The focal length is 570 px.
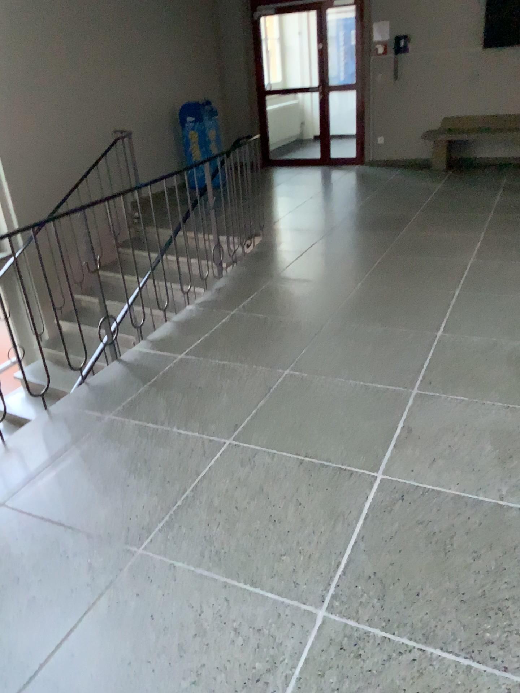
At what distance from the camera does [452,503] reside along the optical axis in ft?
6.86

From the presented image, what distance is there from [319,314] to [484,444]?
5.16ft

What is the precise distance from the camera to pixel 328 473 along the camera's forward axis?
231 centimetres

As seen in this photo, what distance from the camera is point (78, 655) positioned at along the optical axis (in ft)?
5.50

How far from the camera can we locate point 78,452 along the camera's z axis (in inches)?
102

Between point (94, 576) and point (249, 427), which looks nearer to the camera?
point (94, 576)

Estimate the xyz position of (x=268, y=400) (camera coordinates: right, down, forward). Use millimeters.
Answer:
(46, 306, 2840)

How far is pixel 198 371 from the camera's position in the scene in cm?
318

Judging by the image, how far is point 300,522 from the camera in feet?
6.82

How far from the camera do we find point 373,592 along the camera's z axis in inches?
70.0

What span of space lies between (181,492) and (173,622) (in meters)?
0.60

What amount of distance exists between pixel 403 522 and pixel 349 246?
3181mm

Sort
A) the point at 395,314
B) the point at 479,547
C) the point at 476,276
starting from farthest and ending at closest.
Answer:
the point at 476,276 > the point at 395,314 > the point at 479,547

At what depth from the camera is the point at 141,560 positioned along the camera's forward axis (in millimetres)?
1978

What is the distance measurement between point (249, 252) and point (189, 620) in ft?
11.6

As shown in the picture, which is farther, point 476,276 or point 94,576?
point 476,276

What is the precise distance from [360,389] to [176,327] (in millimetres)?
1404

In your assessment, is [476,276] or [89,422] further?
[476,276]

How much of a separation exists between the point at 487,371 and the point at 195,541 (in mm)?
1735

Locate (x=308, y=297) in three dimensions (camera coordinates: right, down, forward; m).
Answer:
(0.35, -0.29, 3.99)

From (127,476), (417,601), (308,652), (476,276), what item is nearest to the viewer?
(308,652)

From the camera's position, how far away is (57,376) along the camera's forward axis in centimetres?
302

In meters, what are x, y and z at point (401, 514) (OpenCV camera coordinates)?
(0.51, 0.63, 2.06)
